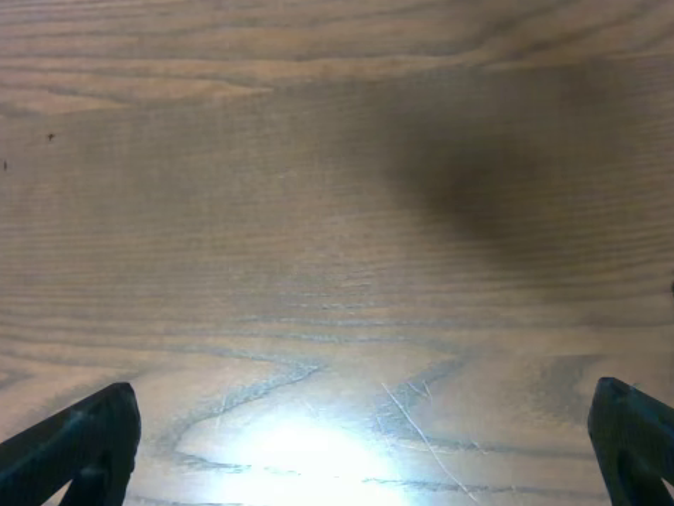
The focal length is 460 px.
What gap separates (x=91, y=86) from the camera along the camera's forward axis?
0.327 metres

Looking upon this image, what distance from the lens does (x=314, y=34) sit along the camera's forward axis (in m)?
0.306

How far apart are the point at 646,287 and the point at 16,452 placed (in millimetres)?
288

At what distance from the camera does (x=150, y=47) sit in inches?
12.76

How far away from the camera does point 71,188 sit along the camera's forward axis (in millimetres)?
317

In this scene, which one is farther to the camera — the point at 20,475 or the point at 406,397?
the point at 406,397

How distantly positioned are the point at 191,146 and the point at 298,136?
0.238ft

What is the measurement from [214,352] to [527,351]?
18.6cm

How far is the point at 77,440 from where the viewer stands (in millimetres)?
78

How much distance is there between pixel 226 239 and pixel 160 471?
14.5 cm

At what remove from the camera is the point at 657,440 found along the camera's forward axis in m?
0.072

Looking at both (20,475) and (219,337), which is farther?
(219,337)

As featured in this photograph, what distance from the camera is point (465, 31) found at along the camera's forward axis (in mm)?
291

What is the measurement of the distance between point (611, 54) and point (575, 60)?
0.071 feet

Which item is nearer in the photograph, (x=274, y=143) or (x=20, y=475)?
(x=20, y=475)

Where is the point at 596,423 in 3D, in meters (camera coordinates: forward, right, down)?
(0.091, 0.054, 0.035)

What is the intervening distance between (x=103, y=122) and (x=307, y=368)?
0.715 feet

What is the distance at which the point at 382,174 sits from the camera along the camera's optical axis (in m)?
0.285

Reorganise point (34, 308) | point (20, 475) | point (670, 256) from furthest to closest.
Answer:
point (34, 308) → point (670, 256) → point (20, 475)

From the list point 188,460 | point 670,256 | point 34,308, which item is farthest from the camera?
point 34,308

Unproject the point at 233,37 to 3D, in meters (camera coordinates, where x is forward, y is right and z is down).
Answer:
(0.315, -0.070, -0.147)

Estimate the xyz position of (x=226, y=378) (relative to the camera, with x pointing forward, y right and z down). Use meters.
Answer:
(0.282, -0.066, 0.076)

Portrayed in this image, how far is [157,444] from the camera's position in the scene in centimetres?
28.2
